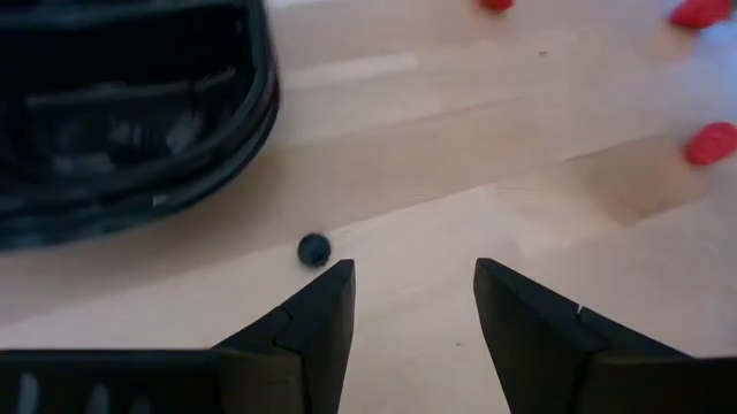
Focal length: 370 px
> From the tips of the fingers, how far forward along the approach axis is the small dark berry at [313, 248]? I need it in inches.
~2.2 inches
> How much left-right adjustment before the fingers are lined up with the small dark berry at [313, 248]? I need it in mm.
37 millimeters left
